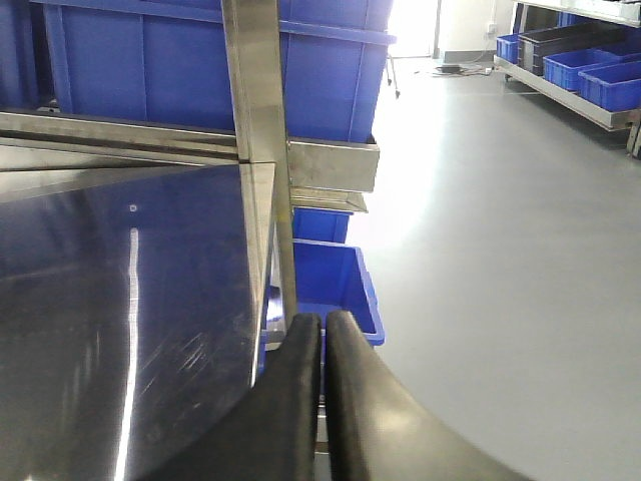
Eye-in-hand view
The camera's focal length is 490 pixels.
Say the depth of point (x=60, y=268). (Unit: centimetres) ~43.3 cm
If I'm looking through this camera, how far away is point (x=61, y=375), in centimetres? ~31.6 cm
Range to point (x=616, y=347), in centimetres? ~145.1 cm
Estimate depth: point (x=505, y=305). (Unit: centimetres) ~164.0 cm
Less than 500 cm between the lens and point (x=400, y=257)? Yes
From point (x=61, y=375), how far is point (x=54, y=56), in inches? ~20.3 in
